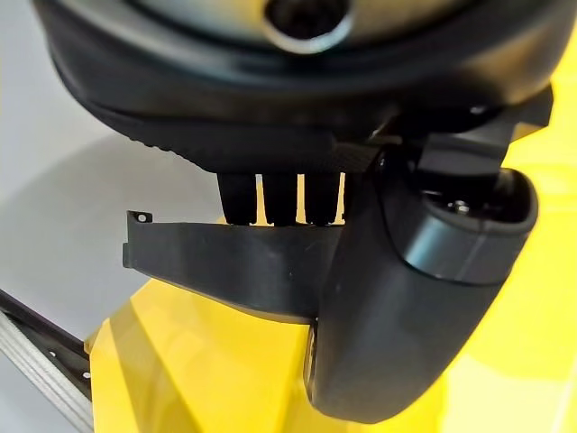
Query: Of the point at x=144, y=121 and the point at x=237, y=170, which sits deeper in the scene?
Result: point at x=237, y=170
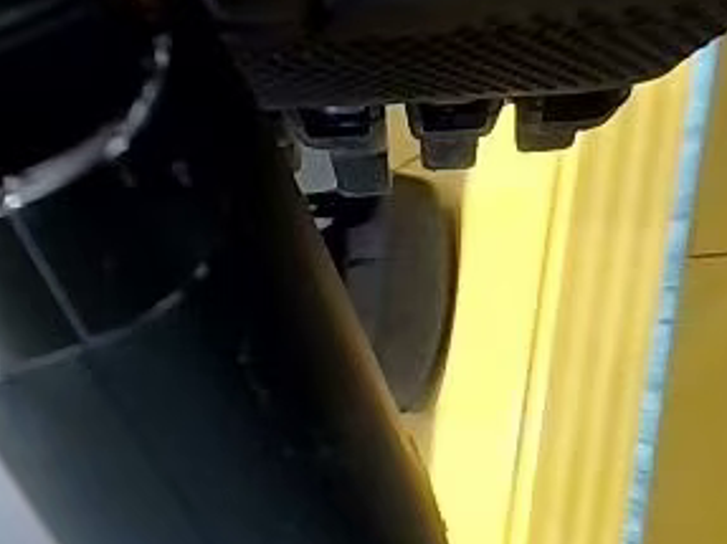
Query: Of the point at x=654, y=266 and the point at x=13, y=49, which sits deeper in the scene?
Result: point at x=654, y=266
